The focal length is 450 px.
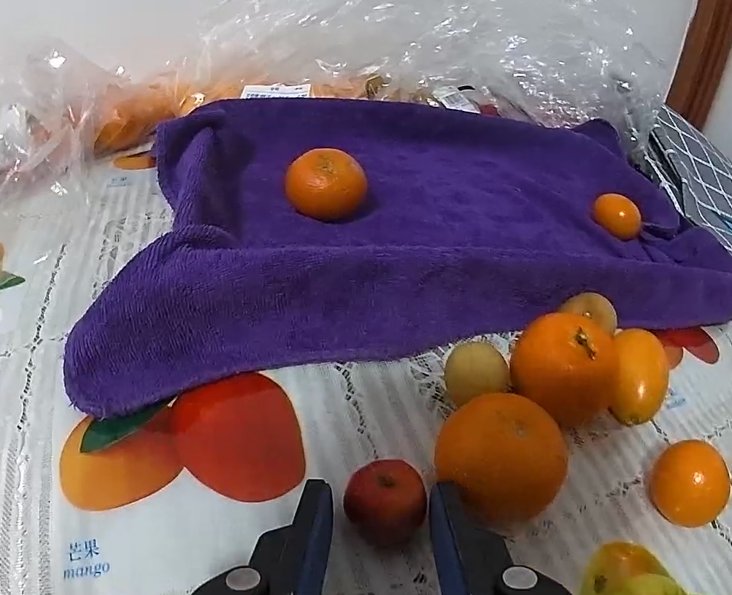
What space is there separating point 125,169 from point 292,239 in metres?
0.159

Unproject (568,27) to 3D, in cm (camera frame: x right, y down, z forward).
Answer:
(18.6, -27.0, 34.2)

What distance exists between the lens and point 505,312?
179mm

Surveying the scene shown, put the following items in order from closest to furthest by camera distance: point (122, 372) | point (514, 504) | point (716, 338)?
point (514, 504) → point (122, 372) → point (716, 338)

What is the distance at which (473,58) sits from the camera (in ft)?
1.260

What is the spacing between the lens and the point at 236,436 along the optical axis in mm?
134

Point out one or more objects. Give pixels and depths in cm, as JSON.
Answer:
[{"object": "small red fruit", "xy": [386, 494], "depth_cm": 10.4}, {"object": "lone mandarin", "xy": [688, 484], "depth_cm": 11.4}, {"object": "oval yellow-orange fruit", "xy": [641, 375], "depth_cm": 14.9}]

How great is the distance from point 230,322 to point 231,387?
0.075 feet

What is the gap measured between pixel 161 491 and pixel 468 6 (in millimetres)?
470

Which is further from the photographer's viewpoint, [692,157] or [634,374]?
[692,157]

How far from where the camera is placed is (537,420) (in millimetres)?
119

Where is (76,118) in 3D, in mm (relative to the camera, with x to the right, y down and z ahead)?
(-202, -137, 252)

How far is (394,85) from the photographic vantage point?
1.219 ft

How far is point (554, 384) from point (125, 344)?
14.3 cm

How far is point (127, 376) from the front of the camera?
13.3 centimetres

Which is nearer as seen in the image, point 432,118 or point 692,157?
point 432,118

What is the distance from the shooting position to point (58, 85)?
0.795ft

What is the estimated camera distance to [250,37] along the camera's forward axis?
0.344 meters
